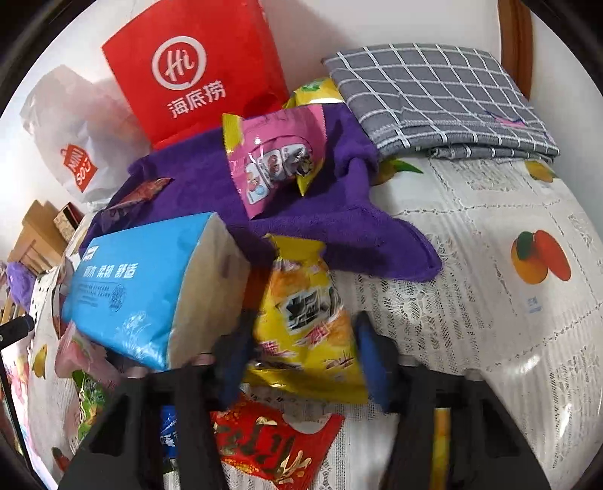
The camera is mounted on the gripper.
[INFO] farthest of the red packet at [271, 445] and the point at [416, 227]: The point at [416, 227].
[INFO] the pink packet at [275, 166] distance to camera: 16.2 centimetres.
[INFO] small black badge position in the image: Not visible.
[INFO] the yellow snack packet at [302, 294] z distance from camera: 9.5 centimetres.
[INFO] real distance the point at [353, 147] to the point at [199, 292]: 15.0 centimetres.
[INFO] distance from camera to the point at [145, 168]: 29.1 centimetres.
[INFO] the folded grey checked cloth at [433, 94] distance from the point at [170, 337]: 35.7 centimetres.
